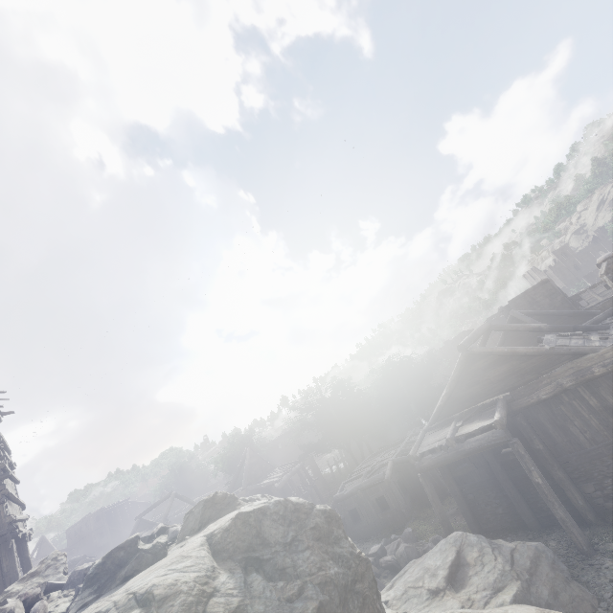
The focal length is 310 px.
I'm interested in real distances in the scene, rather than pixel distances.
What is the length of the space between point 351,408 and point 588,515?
29021mm

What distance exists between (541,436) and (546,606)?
6.15m

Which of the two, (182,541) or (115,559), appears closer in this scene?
(115,559)

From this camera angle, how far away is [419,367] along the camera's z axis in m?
35.3

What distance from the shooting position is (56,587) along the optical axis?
23.0ft

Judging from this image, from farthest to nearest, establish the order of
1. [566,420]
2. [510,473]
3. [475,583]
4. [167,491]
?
[167,491]
[510,473]
[566,420]
[475,583]

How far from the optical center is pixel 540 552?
10.1 m

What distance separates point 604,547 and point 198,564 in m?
13.5

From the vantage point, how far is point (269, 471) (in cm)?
3284

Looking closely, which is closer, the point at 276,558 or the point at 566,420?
the point at 276,558

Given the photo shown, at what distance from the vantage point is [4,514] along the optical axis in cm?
1109

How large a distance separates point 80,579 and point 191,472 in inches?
2589

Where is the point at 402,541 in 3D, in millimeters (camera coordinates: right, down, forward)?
(4618, 11280, 14703)

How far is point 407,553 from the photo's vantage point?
44.4 ft

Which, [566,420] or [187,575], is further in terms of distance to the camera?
[566,420]

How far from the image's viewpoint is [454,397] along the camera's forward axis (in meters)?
15.4

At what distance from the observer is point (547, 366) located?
12.9m

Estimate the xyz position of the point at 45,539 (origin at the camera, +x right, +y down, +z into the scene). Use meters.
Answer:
(-43.72, 39.07, 51.34)

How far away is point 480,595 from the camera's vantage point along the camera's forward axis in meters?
9.04

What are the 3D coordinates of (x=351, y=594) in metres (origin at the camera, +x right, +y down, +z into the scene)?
(0.91, 5.73, 6.10)

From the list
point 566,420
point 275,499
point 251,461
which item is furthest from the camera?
point 251,461

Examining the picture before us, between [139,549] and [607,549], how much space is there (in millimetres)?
14347

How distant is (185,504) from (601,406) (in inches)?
2106
